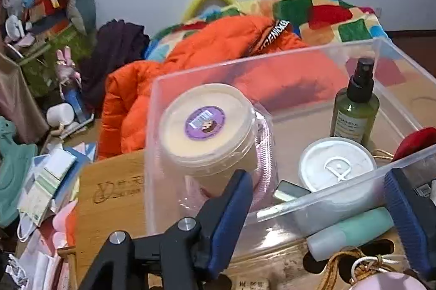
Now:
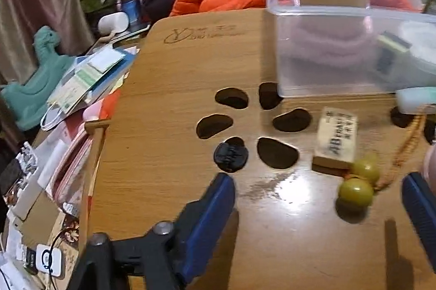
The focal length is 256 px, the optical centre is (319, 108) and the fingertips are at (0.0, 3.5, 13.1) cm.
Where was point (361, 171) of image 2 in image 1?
out of view
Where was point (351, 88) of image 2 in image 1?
[263, 241]
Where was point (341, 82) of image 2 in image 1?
[251, 238]
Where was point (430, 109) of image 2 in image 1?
[342, 251]
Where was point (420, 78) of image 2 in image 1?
[329, 217]
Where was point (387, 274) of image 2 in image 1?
out of view
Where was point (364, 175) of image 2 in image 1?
out of view
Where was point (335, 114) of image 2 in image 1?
[247, 283]
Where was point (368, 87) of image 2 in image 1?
[280, 235]
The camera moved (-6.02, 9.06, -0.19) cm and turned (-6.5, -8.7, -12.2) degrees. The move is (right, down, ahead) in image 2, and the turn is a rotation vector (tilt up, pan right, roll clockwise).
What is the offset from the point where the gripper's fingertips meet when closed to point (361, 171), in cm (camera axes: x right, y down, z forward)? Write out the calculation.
Match in image 1: out of view, so can't triangulate
Depth ≈ 13.6 cm
Right of the camera ≈ 2.3 cm
Down from the camera ≈ 3.5 cm
Offset = (right, down, depth) - fingertips = (2.3, 3.5, 13.6) - (0.0, 3.5, 13.1) = (2.3, 0.0, 0.5) cm
If I closed now, would that point be between the fingertips? maybe
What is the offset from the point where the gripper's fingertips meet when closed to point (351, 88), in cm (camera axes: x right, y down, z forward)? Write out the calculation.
Match in image 1: (263, 241)
Lens distortion: too large to triangulate
Depth ≈ 18.6 cm
Right of the camera = (x - centre x) × depth / focal length = (351 - 319) × 18.6 / 256 = 2.3 cm
Down from the camera = (y - centre y) × depth / focal length = (88 - 108) × 18.6 / 256 = -1.5 cm
Offset = (right, down, depth) - fingertips = (2.3, -1.5, 18.6) - (0.0, 3.5, 13.1) = (2.3, -5.0, 5.5) cm
If I closed now, would that point be between the fingertips? no
